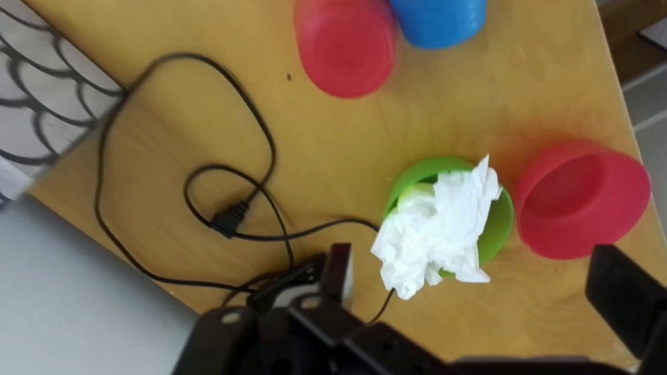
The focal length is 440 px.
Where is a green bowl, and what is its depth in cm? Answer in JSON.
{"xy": [423, 172], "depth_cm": 36.4}
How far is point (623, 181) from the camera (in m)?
0.402
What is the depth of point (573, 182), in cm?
42.9
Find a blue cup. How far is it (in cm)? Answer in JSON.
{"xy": [442, 20], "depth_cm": 26.1}
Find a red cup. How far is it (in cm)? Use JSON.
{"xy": [346, 30], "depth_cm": 24.9}
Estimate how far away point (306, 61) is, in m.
0.259
